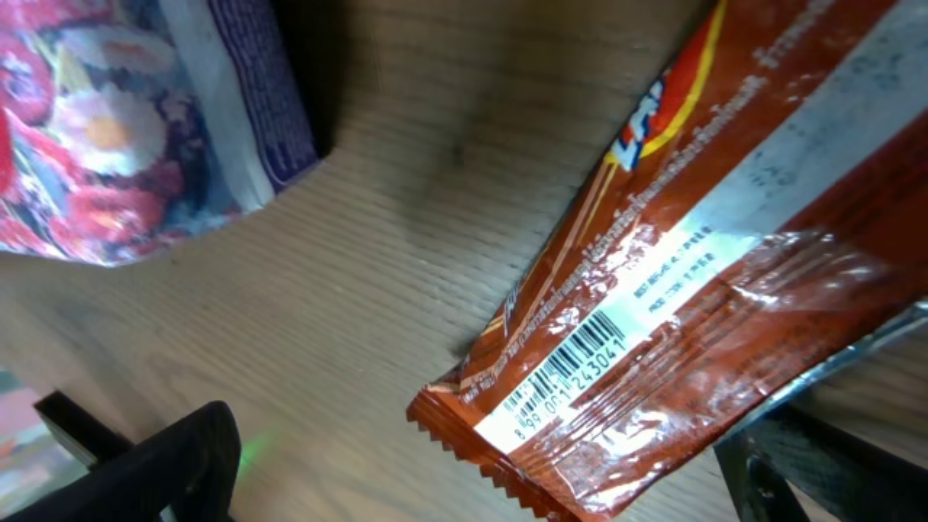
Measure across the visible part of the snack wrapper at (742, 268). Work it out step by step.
Physical span ≈ 4.8 cm
Endpoints: (601, 161), (845, 346)
Apparent span = sqrt((845 - 601)^2 + (346 - 161)^2) = 306 px
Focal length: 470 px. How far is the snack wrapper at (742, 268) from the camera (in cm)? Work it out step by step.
Depth = focal length * physical span / apparent span = 470 * 4.8 / 306 = 7.4 cm
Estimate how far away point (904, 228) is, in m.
0.063
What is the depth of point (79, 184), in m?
0.073
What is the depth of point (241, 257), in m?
0.163
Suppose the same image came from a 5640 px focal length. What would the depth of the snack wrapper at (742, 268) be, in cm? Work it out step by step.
Depth = focal length * physical span / apparent span = 5640 * 4.8 / 306 = 88.5 cm
